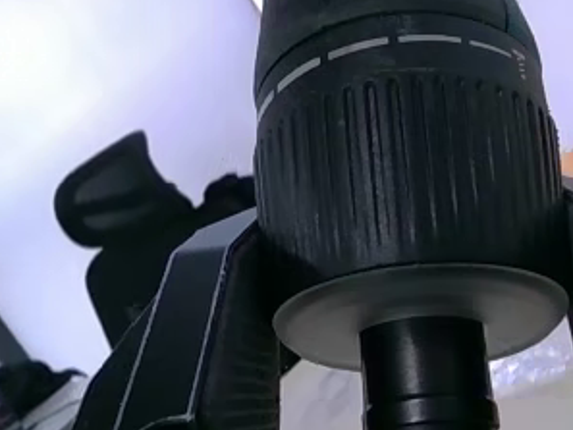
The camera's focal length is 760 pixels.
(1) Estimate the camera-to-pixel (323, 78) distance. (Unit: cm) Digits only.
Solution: 9.0
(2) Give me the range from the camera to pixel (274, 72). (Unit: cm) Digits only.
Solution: 9.9
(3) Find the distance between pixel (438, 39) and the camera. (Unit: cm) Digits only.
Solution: 8.9
